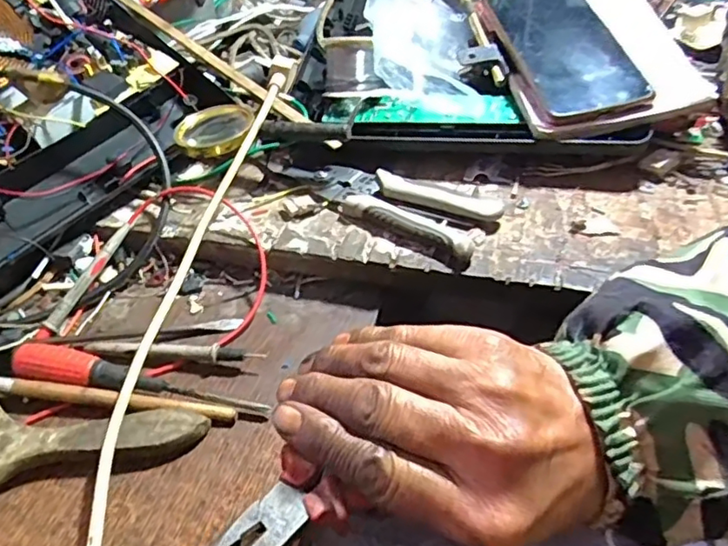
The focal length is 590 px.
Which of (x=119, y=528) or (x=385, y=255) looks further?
(x=385, y=255)

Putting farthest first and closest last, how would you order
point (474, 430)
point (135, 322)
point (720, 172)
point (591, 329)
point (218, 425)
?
1. point (720, 172)
2. point (135, 322)
3. point (218, 425)
4. point (591, 329)
5. point (474, 430)

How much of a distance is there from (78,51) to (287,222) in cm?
26.9

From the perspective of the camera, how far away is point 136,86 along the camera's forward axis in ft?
1.600

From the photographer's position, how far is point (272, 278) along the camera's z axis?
44.1cm

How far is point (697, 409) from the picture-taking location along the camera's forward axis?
0.258m

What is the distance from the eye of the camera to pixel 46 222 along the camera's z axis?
0.445m

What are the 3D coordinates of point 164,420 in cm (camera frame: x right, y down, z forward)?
(-11.5, 8.4, 33.8)

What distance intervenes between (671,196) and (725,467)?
25.5 centimetres

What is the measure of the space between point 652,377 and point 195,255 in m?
0.298

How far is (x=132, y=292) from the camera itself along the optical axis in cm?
43.2

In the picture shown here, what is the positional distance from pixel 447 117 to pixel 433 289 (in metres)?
0.157

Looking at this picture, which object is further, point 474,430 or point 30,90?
point 30,90

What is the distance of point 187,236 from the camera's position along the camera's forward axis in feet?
1.445

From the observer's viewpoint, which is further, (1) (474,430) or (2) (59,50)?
(2) (59,50)

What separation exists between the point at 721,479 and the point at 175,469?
0.252 metres

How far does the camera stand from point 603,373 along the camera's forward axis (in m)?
0.273

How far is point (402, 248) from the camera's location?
0.418m

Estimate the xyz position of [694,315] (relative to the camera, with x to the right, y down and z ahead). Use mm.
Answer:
(134, 16, 269)

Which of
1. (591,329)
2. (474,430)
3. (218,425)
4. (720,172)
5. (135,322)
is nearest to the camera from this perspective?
(474,430)

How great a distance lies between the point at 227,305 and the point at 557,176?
0.904 ft

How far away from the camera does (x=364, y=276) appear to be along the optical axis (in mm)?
420

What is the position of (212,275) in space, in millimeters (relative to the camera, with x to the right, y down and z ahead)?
(-116, 1, 444)
